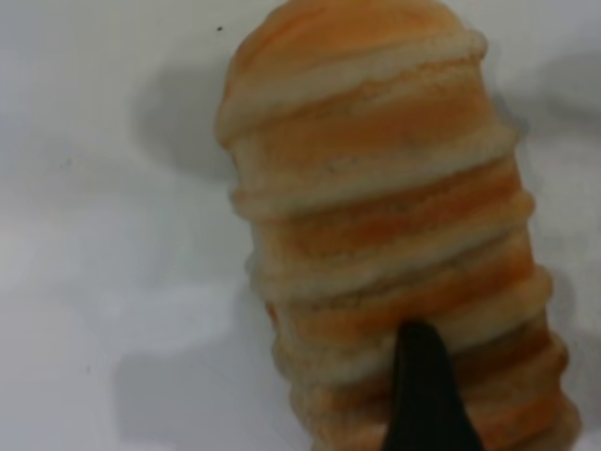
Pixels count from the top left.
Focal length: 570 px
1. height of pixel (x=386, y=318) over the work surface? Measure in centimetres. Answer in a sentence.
It's 4.3cm up.
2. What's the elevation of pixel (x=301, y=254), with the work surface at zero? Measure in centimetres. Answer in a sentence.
Its height is 3.9cm.
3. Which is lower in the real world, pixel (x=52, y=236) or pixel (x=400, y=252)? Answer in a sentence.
Pixel (x=52, y=236) is lower.
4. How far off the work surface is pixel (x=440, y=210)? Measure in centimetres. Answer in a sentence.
Its height is 4.1cm.
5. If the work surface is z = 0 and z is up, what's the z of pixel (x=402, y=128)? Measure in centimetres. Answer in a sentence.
Its height is 4.2cm.
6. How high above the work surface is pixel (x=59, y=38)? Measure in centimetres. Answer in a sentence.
Its height is 0.0cm.
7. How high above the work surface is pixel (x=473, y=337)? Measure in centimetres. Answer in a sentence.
It's 4.3cm up.
